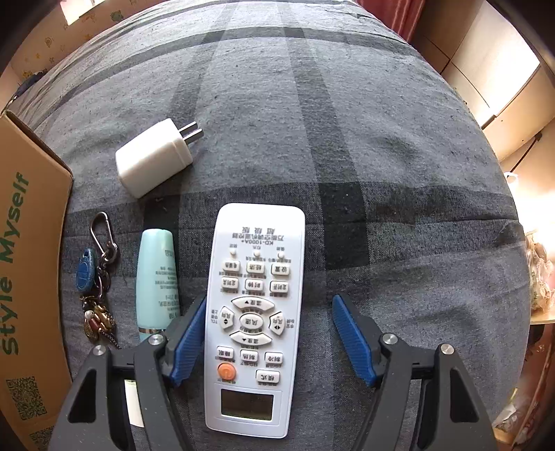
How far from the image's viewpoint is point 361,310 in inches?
4.24

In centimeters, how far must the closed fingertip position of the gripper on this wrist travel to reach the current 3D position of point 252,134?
11.3

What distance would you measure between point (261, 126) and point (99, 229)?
0.477ft

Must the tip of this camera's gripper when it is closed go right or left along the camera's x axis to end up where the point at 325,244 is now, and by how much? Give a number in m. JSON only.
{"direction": "right", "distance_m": 0.028}

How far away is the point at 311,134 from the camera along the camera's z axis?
0.138 meters

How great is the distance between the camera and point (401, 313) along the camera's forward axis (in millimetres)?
106

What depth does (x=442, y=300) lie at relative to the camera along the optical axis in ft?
0.343

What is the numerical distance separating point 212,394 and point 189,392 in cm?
2.4

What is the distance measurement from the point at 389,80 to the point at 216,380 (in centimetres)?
30.5

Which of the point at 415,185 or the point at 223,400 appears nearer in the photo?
the point at 223,400

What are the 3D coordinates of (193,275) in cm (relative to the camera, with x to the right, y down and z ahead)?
(-4.6, 2.0, 11.5)

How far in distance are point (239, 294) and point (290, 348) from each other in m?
0.036

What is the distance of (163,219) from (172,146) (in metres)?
0.047

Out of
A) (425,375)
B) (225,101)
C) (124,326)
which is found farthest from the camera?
(225,101)

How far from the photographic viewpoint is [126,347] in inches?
4.07

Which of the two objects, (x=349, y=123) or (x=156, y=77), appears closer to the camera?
(x=349, y=123)

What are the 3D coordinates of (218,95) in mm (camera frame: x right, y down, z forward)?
(-49, -126, 150)

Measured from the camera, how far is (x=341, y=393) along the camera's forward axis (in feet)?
0.316

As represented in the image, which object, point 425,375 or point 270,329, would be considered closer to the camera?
point 425,375

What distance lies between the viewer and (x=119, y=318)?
0.356ft

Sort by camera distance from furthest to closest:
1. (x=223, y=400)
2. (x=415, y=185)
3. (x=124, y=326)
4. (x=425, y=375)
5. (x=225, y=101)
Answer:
(x=225, y=101)
(x=415, y=185)
(x=124, y=326)
(x=223, y=400)
(x=425, y=375)

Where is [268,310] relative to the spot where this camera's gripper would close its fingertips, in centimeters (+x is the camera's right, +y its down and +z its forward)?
(-0.3, -0.4, -3.4)

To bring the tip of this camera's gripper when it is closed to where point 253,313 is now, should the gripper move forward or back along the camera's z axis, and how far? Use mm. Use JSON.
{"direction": "back", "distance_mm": 34}

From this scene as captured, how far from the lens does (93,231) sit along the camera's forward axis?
12.1 cm

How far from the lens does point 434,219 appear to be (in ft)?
0.395

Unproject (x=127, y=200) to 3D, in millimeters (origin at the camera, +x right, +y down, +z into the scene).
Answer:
(-107, -30, 127)

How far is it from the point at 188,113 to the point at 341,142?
12.6cm
